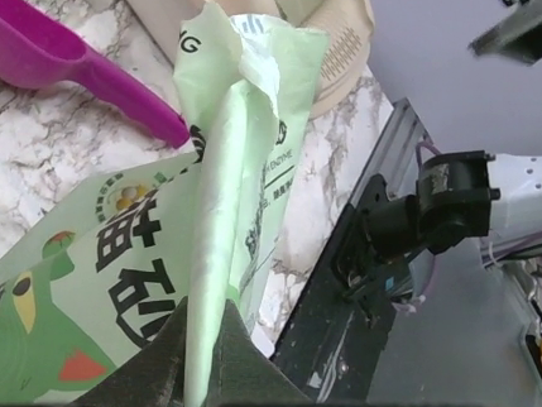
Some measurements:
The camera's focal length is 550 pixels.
greater camera distance (pixel (x=430, y=311), pixel (x=48, y=175)):
pixel (x=430, y=311)
greater camera distance (pixel (x=38, y=94), pixel (x=187, y=1)):
pixel (x=187, y=1)
greater camera distance (pixel (x=225, y=328), pixel (x=344, y=312)):
pixel (x=344, y=312)
pixel (x=92, y=345) z distance from camera:
7 inches
Distance (pixel (x=48, y=175), pixel (x=187, y=1)):
7 inches
